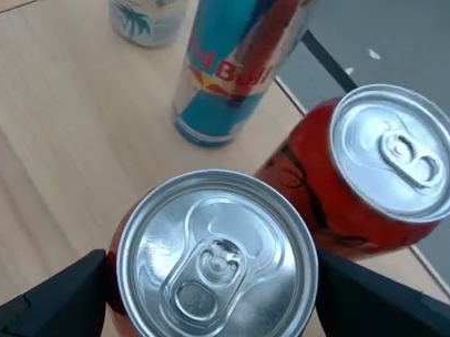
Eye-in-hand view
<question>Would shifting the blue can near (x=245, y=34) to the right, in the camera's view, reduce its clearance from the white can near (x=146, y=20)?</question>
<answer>no</answer>
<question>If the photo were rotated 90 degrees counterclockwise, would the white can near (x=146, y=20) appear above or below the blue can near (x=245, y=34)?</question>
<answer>below</answer>
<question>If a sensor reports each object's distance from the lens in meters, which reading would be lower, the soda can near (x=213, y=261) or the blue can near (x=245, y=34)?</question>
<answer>the soda can</answer>
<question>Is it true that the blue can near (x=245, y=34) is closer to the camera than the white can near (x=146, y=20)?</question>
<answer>yes</answer>
